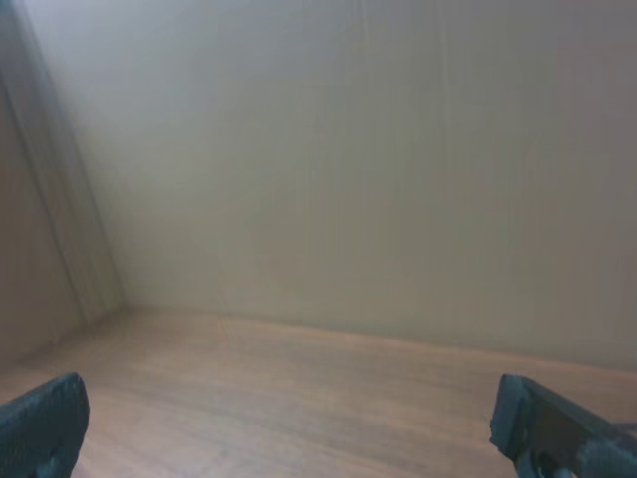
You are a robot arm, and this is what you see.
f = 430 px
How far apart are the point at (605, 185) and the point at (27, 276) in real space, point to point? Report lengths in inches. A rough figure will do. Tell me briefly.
Estimated: 40 in.
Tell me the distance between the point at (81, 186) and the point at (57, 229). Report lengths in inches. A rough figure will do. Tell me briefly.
5 in or so.
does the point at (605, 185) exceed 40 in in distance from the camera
no
